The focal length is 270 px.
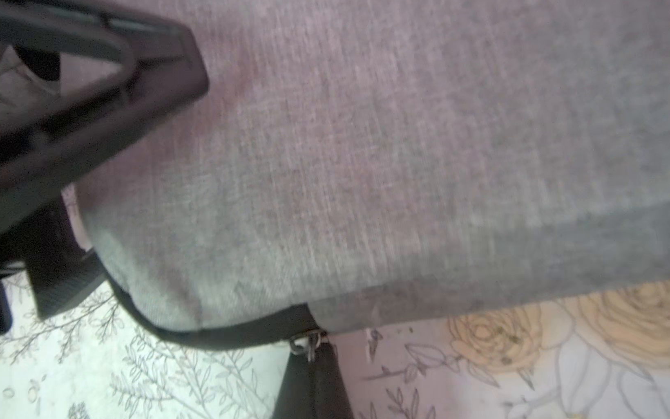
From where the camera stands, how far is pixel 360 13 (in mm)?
75

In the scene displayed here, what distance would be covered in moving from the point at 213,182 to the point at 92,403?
12.3 cm

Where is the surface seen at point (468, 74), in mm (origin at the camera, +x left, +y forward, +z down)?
(-32, 70, -30)

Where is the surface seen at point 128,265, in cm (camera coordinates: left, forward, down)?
(6.5, 8.0, 1.6)

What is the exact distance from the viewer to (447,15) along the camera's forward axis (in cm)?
7.2

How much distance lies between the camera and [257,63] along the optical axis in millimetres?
76

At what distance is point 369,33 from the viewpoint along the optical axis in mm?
75

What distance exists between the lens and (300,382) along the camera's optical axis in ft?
0.249

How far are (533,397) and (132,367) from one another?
153 millimetres

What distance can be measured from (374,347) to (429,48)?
8.9cm

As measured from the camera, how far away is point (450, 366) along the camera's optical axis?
95 millimetres

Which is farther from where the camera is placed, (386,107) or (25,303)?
(25,303)

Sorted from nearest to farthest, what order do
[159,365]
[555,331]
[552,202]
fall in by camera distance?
[552,202] < [555,331] < [159,365]

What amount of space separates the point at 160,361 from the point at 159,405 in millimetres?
16

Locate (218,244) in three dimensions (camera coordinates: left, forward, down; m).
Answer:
(0.035, 0.078, 0.010)

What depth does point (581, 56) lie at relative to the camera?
0.218 feet

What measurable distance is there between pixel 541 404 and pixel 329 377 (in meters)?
0.066

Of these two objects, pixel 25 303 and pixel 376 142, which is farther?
pixel 25 303

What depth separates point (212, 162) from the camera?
2.97 inches

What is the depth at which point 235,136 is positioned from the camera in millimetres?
75

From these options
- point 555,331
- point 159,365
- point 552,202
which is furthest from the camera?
point 159,365

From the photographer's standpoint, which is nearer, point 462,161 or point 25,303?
point 462,161

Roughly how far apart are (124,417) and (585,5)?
0.200 meters
